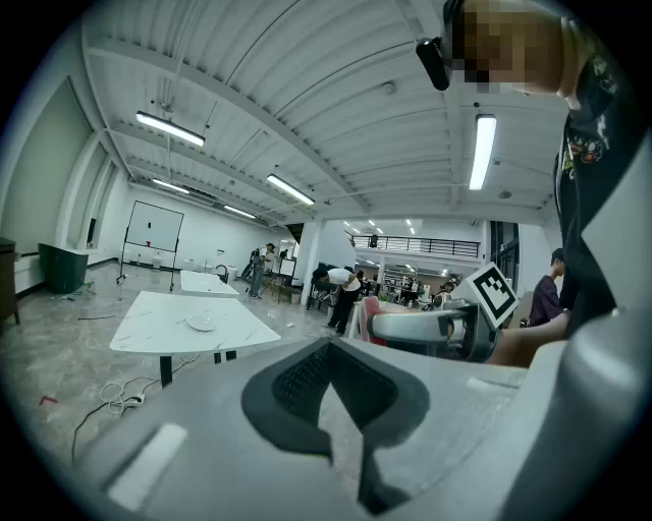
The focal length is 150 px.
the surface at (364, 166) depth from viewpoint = 90.5 inches
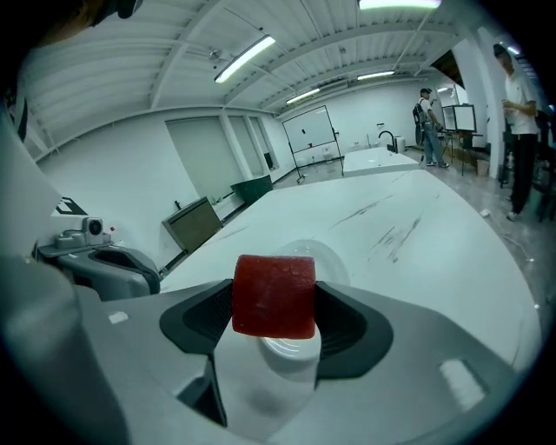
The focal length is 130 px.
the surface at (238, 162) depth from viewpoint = 141.9 inches
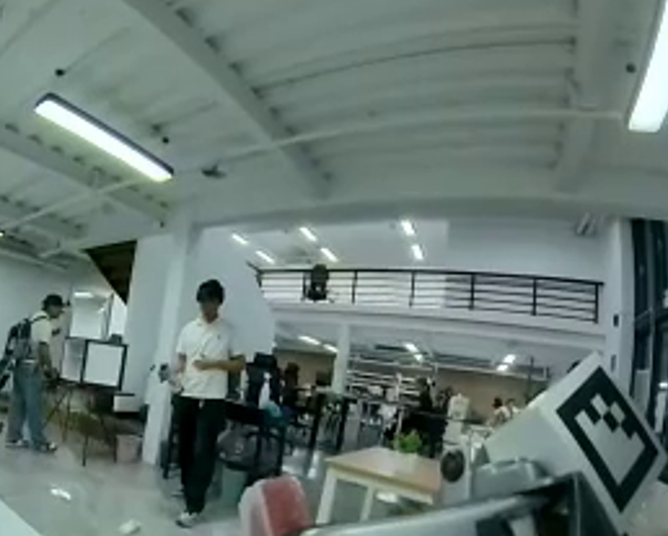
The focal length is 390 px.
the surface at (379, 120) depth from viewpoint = 109.8 inches
